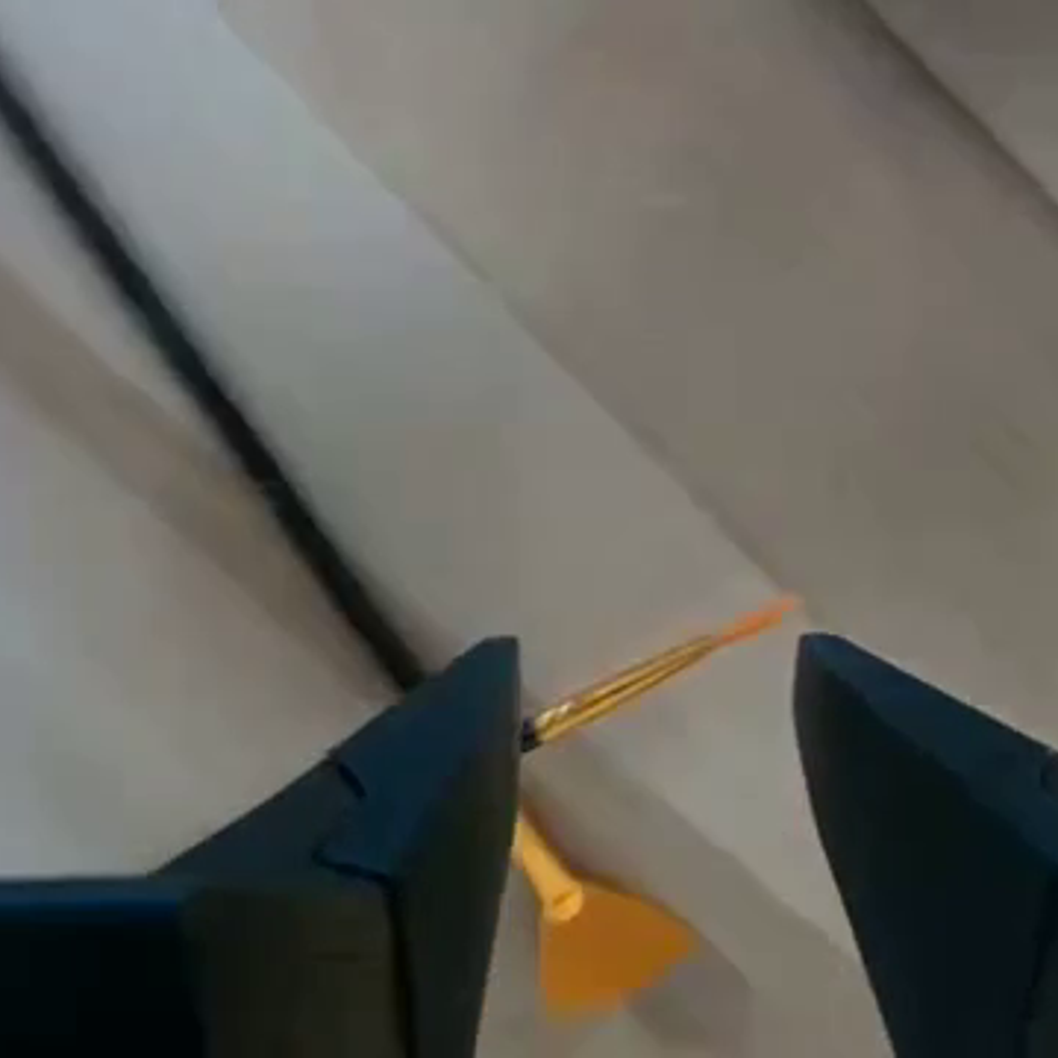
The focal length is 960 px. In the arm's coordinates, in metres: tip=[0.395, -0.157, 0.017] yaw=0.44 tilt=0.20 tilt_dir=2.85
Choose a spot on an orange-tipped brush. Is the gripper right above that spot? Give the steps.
Orange-tipped brush: at (639, 692)
Spot straight below the gripper: (691, 619)
Error right in the image ≈ -0.007 m
Error up in the image ≈ -0.011 m
Image right, in the arm's axes = (cos(yaw), sin(yaw)) = (cos(0.44), sin(0.44)) = (0.905, 0.426)
Image up, in the arm's axes = (-sin(yaw), cos(yaw)) = (-0.426, 0.905)
Move = error right · image right + error up · image up = -0.007 · (0.905, 0.426) + (-0.011) · (-0.426, 0.905) = (-0.002, -0.013) m
Target = tip + move = (0.395, -0.157) + (-0.002, -0.013) = (0.393, -0.170) m
Distance to move = √((-0.002)² + (-0.013)²) = 0.013 m
Lined up (within 0.02 m)? 0.013 < 0.02, so yes
